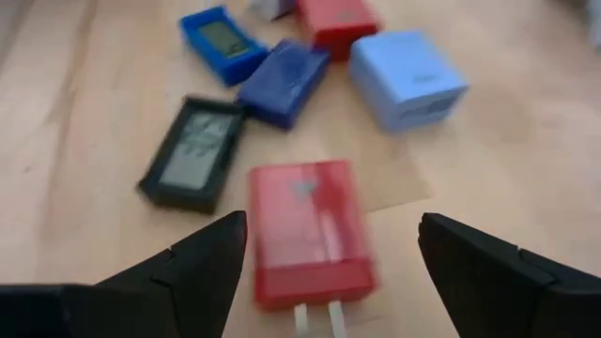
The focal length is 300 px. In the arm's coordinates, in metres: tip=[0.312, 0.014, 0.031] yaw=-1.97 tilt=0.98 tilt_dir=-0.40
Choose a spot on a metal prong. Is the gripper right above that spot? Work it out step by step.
Metal prong: at (334, 306)
Spot straight below the gripper: (329, 237)
Gap right in the image ~ 0.004 m
Gap up in the image ~ -0.020 m
Image right, in the arm's axes = (cos(yaw), sin(yaw)) = (cos(-1.97), sin(-1.97)) = (-0.389, -0.921)
Image up, in the arm's axes = (-sin(yaw), cos(yaw)) = (0.921, -0.389)
Move = gap right * image right + gap up * image up = 0.004 * (-0.389, -0.921) + (-0.020) * (0.921, -0.389) = (-0.020, 0.004) m
New position = tip + move = (0.312, 0.014) + (-0.020, 0.004) = (0.292, 0.018) m
Distance to move = sqrt((-0.020)**2 + 0.004**2) = 0.02040 m
Lined up (within 0.02 m)? 0.02040 >= 0.02, so no
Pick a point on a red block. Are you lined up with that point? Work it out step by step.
Red block: at (314, 268)
Spot straight below the gripper: (329, 237)
Gap right in the image ~ -0.006 m
Gap up in the image ~ -0.012 m
Image right, in the arm's axes = (cos(yaw), sin(yaw)) = (cos(-1.97), sin(-1.97)) = (-0.389, -0.921)
Image up, in the arm's axes = (-sin(yaw), cos(yaw)) = (0.921, -0.389)
Move = gap right * image right + gap up * image up = -0.006 * (-0.389, -0.921) + (-0.012) * (0.921, -0.389) = (-0.009, 0.010) m
New position = tip + move = (0.312, 0.014) + (-0.009, 0.010) = (0.303, 0.024) m
Distance to move = sqrt((-0.009)**2 + 0.010**2) = 0.013 m
Lined up (within 0.02 m)? 0.013 < 0.02, so yes
